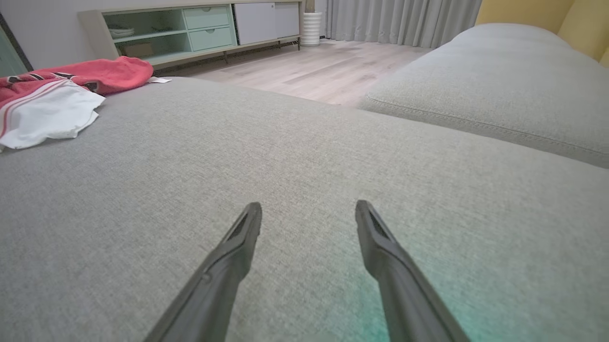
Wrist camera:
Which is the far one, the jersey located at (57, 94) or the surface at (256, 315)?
I'd go with the jersey located at (57, 94).
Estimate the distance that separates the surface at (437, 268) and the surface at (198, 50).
roughly 230.9 centimeters
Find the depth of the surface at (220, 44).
Roughly 199.3 centimeters.
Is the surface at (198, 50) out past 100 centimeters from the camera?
Yes
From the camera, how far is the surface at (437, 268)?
The depth is 10.8 centimeters.
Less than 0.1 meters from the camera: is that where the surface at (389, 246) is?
Yes
